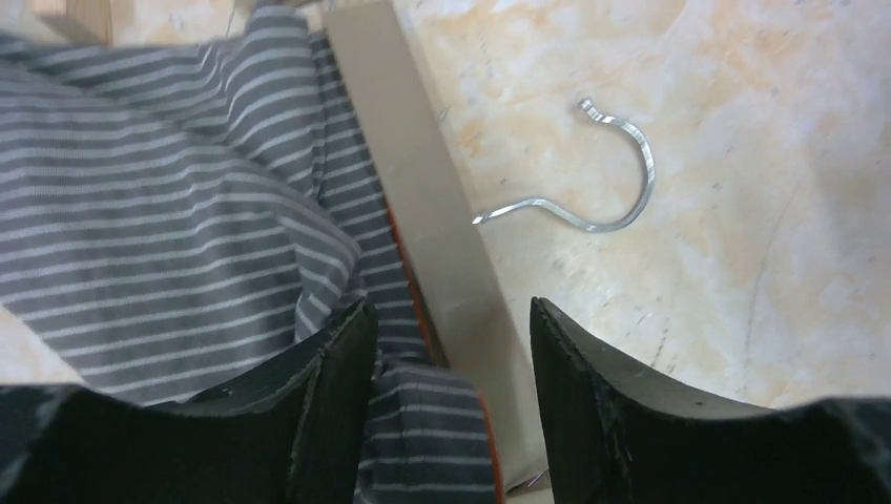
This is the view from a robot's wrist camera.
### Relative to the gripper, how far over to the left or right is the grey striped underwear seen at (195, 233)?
left by 80 millimeters

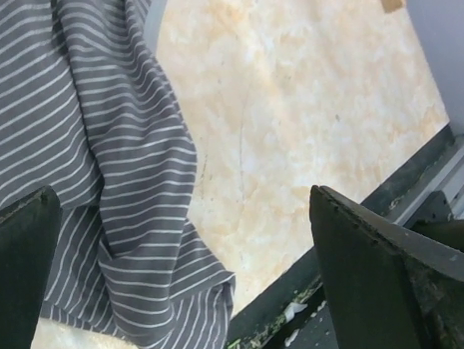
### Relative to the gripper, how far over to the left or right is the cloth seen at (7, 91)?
left by 84 millimeters

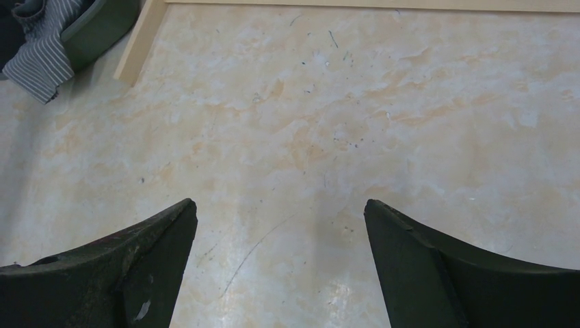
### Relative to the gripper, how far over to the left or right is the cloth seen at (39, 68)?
left by 325 millimeters

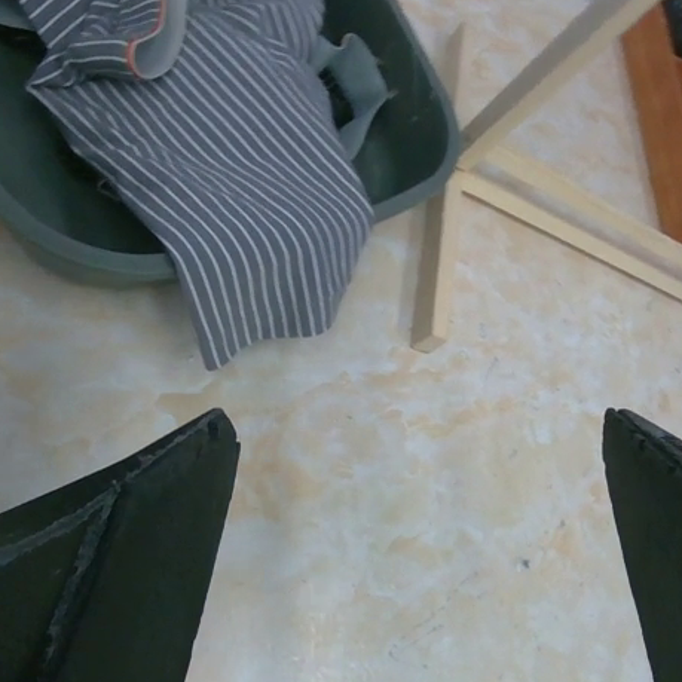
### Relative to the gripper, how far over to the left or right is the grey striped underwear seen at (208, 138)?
left by 100 millimeters

